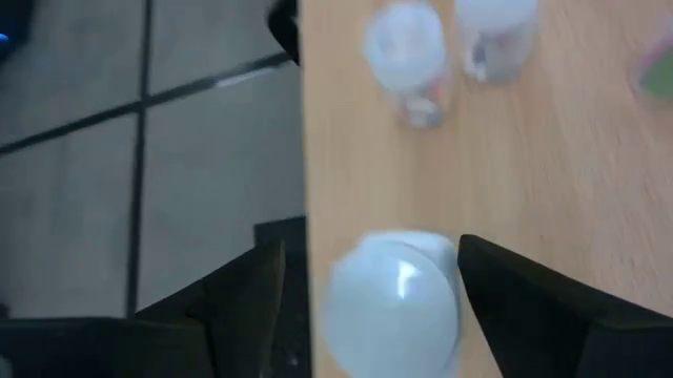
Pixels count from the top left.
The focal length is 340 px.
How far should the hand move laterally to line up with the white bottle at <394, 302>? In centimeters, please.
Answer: 0.4 to the right
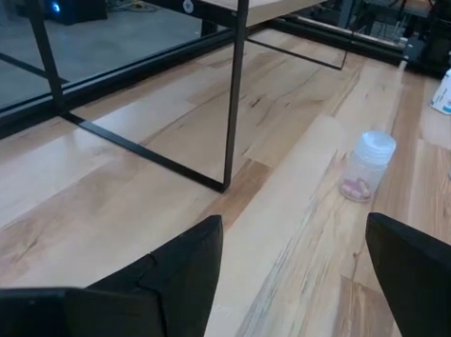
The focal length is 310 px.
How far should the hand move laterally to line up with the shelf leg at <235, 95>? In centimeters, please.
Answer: 3.3 to the left
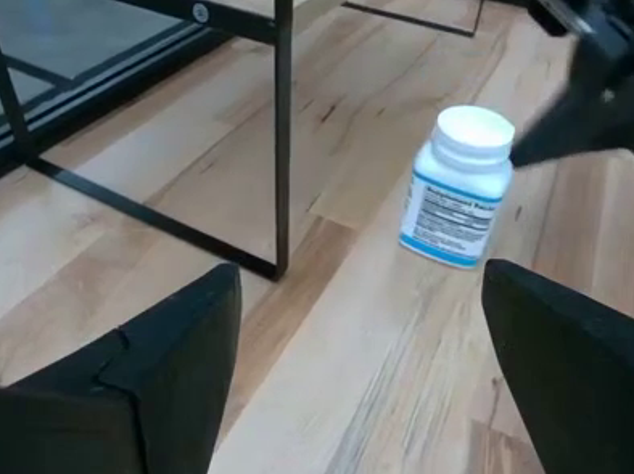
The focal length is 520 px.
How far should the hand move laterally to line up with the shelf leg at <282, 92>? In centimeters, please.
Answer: 2.4 to the left
